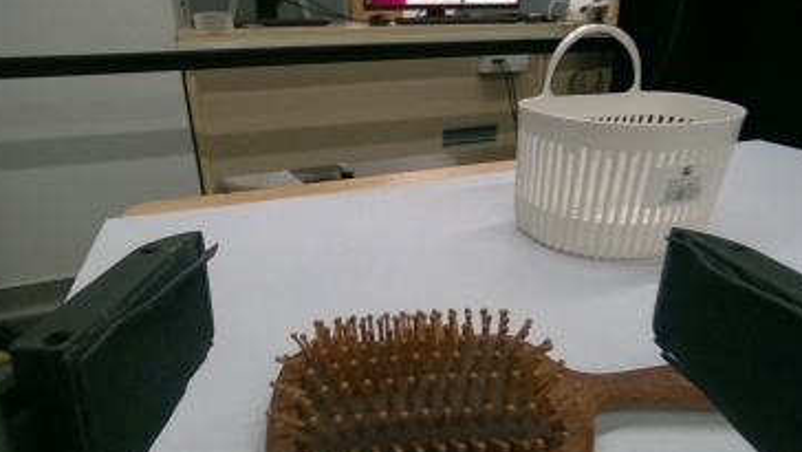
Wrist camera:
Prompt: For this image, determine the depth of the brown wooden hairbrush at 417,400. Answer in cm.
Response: Looks like 19.9 centimeters.

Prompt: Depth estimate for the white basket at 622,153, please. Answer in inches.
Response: Depth: 12.2 inches.

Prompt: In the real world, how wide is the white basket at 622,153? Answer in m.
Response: Around 0.159 meters, I'd say.

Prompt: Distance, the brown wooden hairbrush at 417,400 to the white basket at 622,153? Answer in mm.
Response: Close to 215 millimeters.

